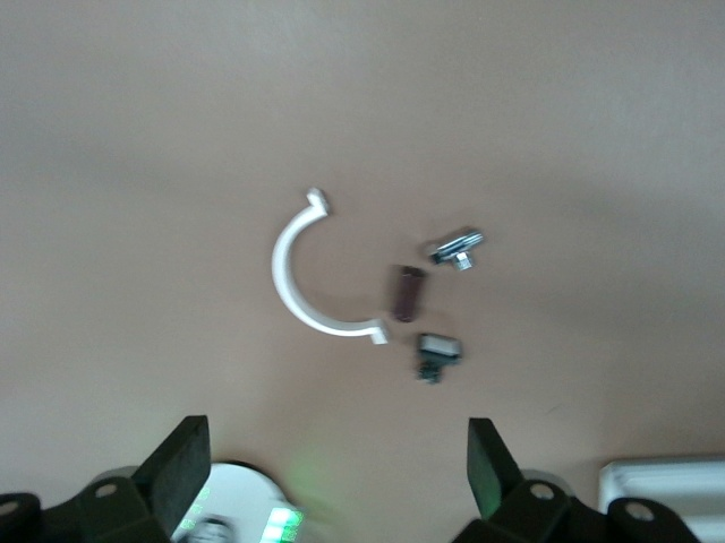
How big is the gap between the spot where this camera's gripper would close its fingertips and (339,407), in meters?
0.460

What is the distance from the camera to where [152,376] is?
625mm

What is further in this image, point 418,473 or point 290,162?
point 418,473

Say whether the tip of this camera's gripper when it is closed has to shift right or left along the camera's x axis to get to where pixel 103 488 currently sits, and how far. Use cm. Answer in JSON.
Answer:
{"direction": "left", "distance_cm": 5.2}

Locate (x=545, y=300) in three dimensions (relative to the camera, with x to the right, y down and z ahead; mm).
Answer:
(210, 28, 514)

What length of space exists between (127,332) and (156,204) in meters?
0.196

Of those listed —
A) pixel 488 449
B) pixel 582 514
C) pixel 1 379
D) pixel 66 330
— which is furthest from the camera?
pixel 1 379

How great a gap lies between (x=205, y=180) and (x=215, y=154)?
0.111 feet

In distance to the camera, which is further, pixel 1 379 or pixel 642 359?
pixel 1 379

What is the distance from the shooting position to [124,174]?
20.26 inches

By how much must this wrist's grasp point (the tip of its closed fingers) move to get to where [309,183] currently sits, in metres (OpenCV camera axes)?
(-0.053, -0.166, 0.329)

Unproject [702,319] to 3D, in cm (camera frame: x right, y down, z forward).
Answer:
(38.7, 5.0, 50.0)

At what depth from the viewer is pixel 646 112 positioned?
42.8 centimetres

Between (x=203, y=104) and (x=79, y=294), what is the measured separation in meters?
0.318

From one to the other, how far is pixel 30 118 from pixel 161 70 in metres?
0.176

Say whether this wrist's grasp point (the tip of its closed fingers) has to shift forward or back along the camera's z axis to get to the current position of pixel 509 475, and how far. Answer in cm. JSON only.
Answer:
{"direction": "back", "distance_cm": 4.9}

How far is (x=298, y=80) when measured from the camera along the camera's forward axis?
454 mm

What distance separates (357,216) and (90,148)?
12.68 inches

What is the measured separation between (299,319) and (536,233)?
302mm

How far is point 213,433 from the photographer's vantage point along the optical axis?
25.71 inches

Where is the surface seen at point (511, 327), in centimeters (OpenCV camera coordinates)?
(17.6, 6.2, 53.1)

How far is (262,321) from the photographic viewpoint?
0.569 meters

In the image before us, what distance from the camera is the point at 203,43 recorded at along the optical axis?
45.0 cm

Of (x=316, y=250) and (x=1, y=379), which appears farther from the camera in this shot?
(x=1, y=379)

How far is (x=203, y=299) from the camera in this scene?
1.858ft

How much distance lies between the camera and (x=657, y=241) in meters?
0.473

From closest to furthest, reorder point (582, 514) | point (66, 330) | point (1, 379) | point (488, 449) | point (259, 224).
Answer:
point (582, 514), point (488, 449), point (259, 224), point (66, 330), point (1, 379)
